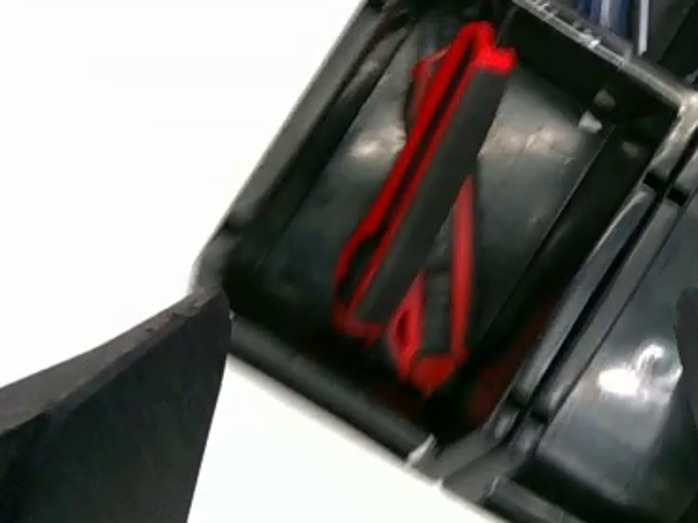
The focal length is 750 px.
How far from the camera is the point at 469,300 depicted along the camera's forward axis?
0.318 m

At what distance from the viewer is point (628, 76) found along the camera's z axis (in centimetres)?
24.5

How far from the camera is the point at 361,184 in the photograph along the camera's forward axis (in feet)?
1.077

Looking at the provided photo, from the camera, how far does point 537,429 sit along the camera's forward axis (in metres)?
0.257

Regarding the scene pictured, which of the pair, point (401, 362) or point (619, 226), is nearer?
point (619, 226)

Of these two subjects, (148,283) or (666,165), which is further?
(148,283)

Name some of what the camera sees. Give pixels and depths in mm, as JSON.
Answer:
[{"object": "red-black utility knives", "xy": [433, 207], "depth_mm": 263}]

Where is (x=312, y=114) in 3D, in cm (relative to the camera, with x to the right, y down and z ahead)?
(-1.2, -5.1, 25.8)

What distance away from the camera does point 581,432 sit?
1.082 feet

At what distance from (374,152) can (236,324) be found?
0.095 metres

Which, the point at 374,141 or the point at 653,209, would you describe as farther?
the point at 374,141

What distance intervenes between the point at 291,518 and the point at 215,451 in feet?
0.145

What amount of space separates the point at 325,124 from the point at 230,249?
55mm

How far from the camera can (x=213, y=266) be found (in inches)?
10.47

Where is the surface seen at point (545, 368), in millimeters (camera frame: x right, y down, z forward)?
(68, 37, 257)

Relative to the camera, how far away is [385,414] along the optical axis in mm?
296

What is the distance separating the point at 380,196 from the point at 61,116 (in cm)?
14.3

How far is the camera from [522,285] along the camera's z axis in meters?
0.320
